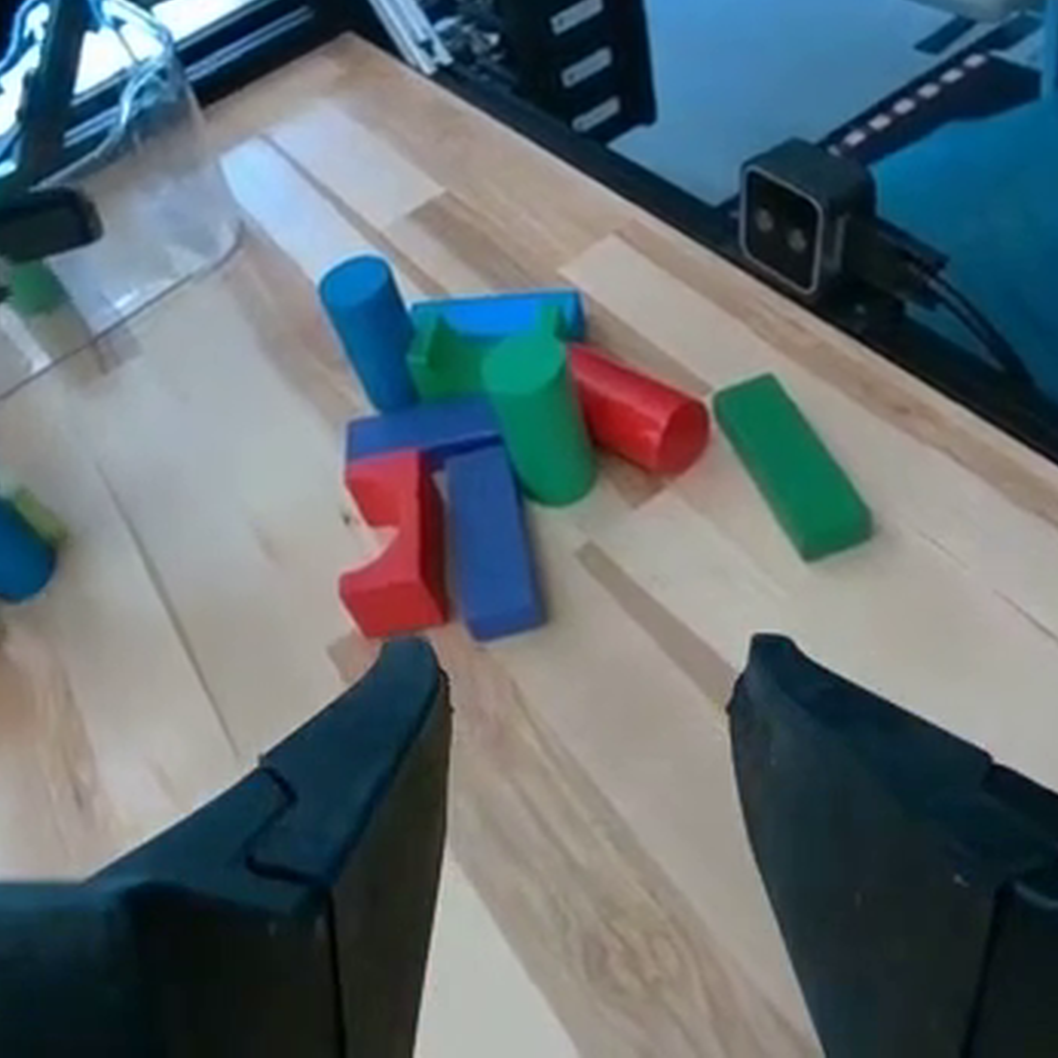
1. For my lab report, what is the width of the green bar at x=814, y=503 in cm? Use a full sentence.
The true width of the green bar at x=814, y=503 is 2.6 centimeters.
